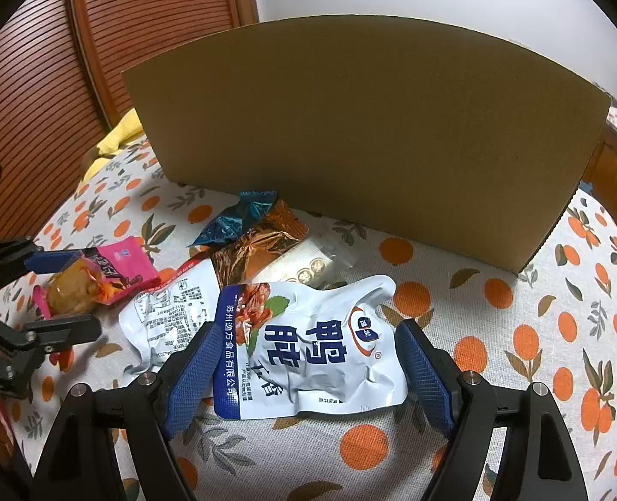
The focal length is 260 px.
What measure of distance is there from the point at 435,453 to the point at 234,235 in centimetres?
14.7

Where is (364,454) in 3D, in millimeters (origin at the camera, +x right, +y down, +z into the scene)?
(23, 84, 83)

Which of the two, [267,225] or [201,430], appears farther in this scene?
[267,225]

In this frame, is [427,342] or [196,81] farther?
[196,81]

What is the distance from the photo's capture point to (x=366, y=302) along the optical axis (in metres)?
0.11

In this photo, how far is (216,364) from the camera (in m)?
0.10

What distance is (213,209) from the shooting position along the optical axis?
191 mm

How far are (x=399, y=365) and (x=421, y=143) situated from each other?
0.10 m

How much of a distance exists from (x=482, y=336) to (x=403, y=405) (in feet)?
0.18

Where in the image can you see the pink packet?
(100,270)

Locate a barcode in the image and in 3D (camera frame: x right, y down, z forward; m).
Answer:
[173,313], at (-0.066, 0.031, 0.115)

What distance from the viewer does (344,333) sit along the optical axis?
0.330 feet

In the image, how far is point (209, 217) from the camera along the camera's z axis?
7.27 inches

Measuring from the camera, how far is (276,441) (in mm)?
90

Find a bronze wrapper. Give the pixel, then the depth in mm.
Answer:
(259, 245), 139 mm

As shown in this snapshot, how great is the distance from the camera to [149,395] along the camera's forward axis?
0.198 ft

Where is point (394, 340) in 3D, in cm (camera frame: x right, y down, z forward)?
(3.7, 3.9, 10.5)

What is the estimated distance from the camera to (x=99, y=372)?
11.0 centimetres

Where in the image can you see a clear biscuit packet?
(310,262)

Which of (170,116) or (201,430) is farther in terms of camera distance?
(170,116)

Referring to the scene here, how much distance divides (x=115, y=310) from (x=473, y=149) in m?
0.22

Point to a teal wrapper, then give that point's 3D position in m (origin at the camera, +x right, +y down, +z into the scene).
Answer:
(238, 219), at (-0.041, -0.018, 0.151)
